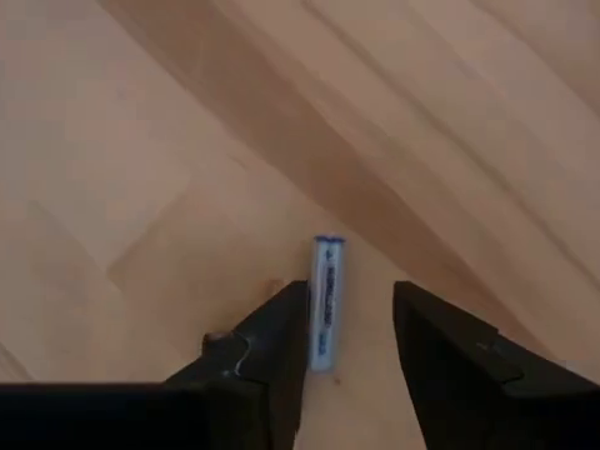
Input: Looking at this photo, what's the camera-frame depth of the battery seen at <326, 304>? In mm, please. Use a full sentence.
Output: Relative to the camera, the battery seen at <326, 304> sits at a depth of 134 millimetres.
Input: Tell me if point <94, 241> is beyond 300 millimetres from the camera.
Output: no
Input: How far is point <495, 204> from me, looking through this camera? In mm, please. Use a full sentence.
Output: The z-distance from the camera to point <495, 204> is 131 millimetres.
